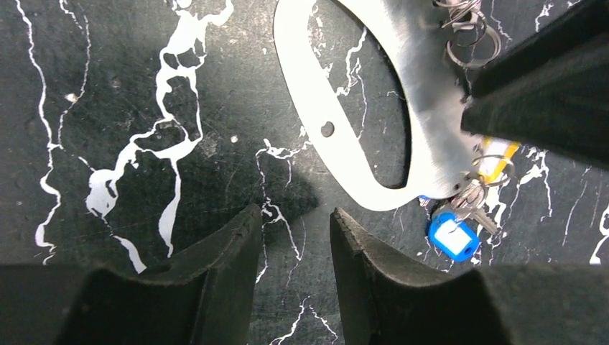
Which of the blue tag near (x=453, y=236) or the yellow-tagged key near (x=491, y=172) leaves more empty space between itself and the top of the image?
Answer:
the blue tag
Suppose the yellow-tagged key near (x=491, y=172) gets flicked horizontally so it crosses the whole picture before leaving. Does it go right or left?
Answer:
left
A curtain is raised over the photo from its bottom edge. Which of the blue tag near (x=453, y=236) or the yellow-tagged key near (x=491, y=172) gets covered first?
Answer:
the blue tag
Of the two sideways gaps around the blue tag near (x=453, y=236), is the gap to the left border the larger one?
Answer:
yes
